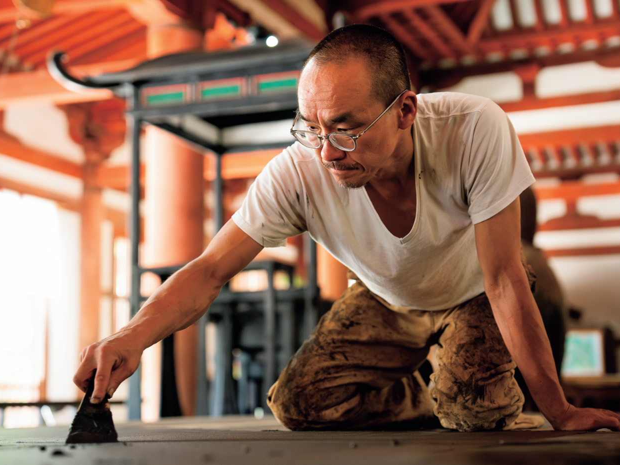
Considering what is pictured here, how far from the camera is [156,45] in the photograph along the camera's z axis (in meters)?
5.07

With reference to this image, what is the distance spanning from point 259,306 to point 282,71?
3.89ft

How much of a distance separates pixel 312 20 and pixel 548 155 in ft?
15.9

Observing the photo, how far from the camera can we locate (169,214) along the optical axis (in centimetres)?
500

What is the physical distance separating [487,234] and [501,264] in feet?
0.23

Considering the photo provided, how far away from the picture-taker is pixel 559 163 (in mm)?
9656

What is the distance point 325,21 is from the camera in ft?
20.2

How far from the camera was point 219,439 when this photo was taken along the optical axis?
4.20ft

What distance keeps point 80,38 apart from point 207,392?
15.9 ft

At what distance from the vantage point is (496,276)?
150 centimetres

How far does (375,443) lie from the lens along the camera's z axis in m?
1.13

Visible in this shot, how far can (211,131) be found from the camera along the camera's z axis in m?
4.21

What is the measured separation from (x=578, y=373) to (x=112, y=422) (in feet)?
31.9

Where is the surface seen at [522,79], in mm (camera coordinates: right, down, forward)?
(2265, -1632, 7668)

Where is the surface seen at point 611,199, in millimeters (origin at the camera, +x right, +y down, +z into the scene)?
(4632, -510, 11078)

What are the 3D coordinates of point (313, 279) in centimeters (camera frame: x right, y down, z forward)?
(2, 22, 344)

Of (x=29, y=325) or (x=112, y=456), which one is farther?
(x=29, y=325)

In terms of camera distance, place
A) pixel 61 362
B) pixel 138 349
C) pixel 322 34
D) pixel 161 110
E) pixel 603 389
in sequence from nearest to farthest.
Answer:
pixel 138 349 < pixel 161 110 < pixel 603 389 < pixel 322 34 < pixel 61 362

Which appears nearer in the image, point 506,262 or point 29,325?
point 506,262

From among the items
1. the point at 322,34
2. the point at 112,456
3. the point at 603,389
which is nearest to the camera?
the point at 112,456

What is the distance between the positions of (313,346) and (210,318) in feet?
6.64

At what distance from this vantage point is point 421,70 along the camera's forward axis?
739 cm

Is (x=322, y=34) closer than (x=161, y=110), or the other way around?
(x=161, y=110)
